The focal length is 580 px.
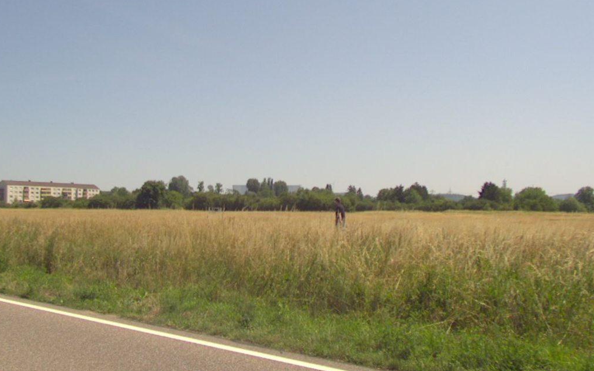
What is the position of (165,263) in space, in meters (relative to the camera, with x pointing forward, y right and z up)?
(9.54, -2.22, -1.26)

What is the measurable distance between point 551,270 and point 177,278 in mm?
5168

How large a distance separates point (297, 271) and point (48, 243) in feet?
18.0

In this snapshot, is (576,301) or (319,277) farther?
(319,277)

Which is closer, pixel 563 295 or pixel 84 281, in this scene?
pixel 563 295

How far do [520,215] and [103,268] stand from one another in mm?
7281

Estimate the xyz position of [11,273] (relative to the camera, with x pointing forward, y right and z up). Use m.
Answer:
(11.08, -5.71, -1.71)

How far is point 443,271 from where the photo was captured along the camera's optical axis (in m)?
8.15

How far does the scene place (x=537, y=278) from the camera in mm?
6848

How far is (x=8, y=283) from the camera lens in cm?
1008

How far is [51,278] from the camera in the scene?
33.4 ft

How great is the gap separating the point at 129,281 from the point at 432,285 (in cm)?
502

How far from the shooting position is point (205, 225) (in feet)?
42.6

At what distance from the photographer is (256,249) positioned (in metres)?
10.0

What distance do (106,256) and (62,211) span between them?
523 cm

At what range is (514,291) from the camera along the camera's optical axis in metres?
6.52

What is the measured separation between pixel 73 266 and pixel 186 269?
316 centimetres

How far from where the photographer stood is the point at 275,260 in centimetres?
939

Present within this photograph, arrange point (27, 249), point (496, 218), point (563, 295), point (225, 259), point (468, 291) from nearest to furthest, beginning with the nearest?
point (563, 295)
point (468, 291)
point (225, 259)
point (496, 218)
point (27, 249)

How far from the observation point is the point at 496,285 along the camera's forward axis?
261 inches

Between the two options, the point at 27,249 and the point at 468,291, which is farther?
the point at 27,249

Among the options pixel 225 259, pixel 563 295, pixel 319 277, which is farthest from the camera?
pixel 225 259

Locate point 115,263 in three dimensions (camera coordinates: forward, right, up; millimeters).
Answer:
(10291, -3309, -1383)
